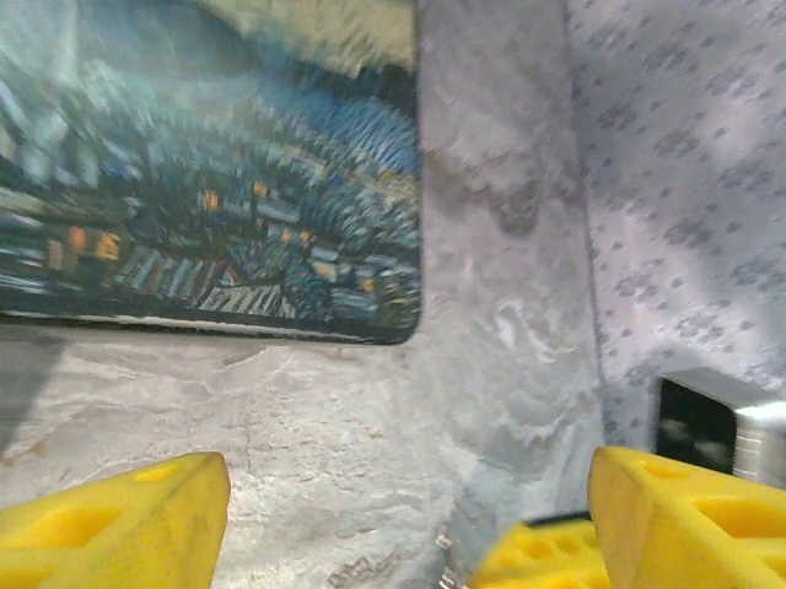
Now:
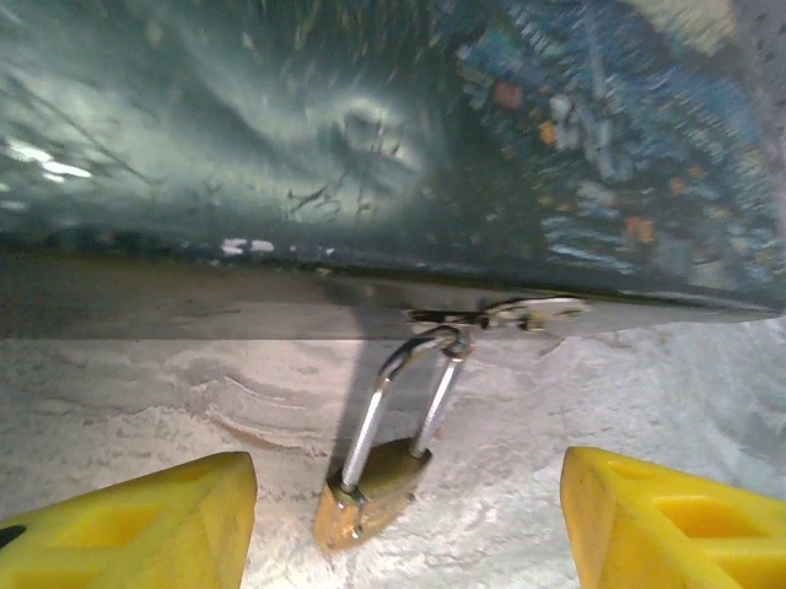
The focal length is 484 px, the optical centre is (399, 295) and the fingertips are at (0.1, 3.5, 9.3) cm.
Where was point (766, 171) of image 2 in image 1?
[422, 200]
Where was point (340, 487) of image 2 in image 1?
out of view
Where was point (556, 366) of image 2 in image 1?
[247, 376]
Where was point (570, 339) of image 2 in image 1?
[273, 348]
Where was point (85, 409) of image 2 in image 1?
out of view
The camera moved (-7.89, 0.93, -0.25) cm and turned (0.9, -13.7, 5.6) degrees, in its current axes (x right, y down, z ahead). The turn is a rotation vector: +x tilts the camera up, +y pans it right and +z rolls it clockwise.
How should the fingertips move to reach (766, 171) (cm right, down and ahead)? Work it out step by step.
Same point in image 1: (422, 200)
Lens distortion: small
Corrected for the turn = (422, 200) rotated by (-0.9, 13.7, -5.6) degrees = (532, 197)
Disparity in x = 532 - 766 = -234 px
Pixels from centre = 532 - 399 = 133 px
Depth = (focal length * move right - pixels from centre * move ahead) / disparity = (484 * (-7.89) - 133 * (-0.25)) / (-234) = (-3818.76 - (-33.25)) / (-234) = -3785.51 / (-234) = 16.2 cm
Right of the camera: about 12.5 cm
Down from the camera: about -4.2 cm
From the fingertips = (right, down, depth) - fingertips = (12.5, -4.2, 16.2) - (0.1, 3.5, 9.3) = (12.4, -7.7, 6.9) cm
Between the fingers? no
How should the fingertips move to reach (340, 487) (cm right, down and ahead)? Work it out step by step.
Same point in image 1: out of view, so can't triangulate
Estimated depth: about 11.3 cm
Right of the camera = (x - centre x) * depth / focal length = (340 - 399) * 11.3 / 484 = -1.4 cm
Down from the camera = (y - centre y) * depth / focal length = (487 - 295) * 11.3 / 484 = 4.5 cm
From the fingertips = (right, down, depth) - fingertips = (-1.4, 4.5, 11.3) - (0.1, 3.5, 9.3) = (-1.5, 1.0, 2.0) cm
Between the fingers? maybe
